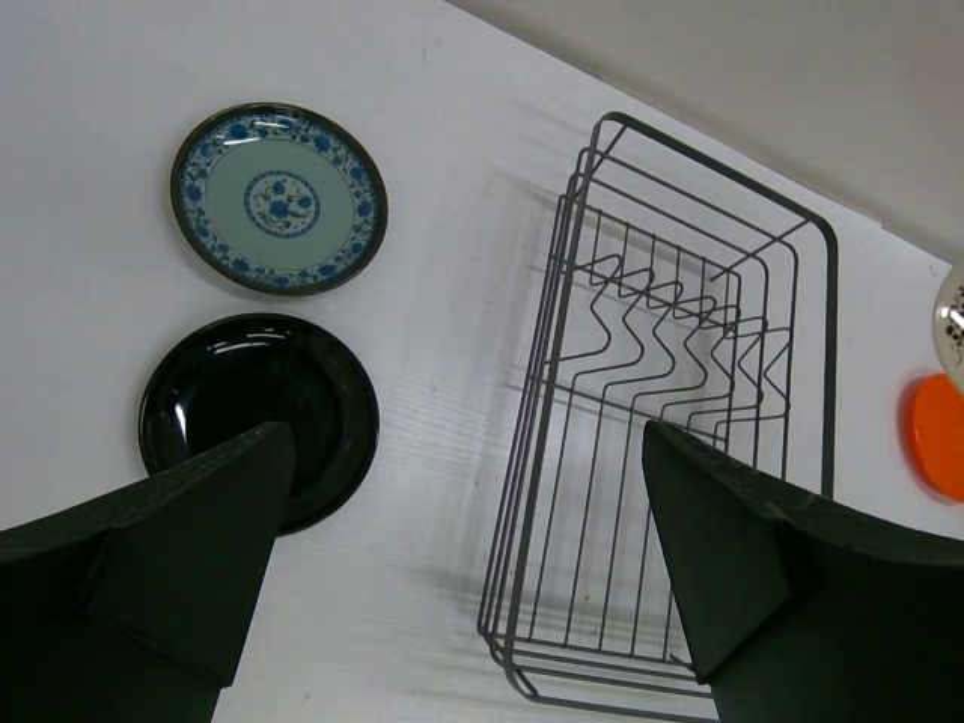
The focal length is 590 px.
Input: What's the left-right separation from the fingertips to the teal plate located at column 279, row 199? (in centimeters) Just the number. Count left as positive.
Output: 14.6
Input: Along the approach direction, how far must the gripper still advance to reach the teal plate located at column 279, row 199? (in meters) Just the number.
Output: 0.291
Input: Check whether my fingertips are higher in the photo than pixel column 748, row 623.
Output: Yes.
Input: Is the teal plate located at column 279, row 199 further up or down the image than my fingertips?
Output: Up.
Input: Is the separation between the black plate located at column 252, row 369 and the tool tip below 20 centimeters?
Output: No.
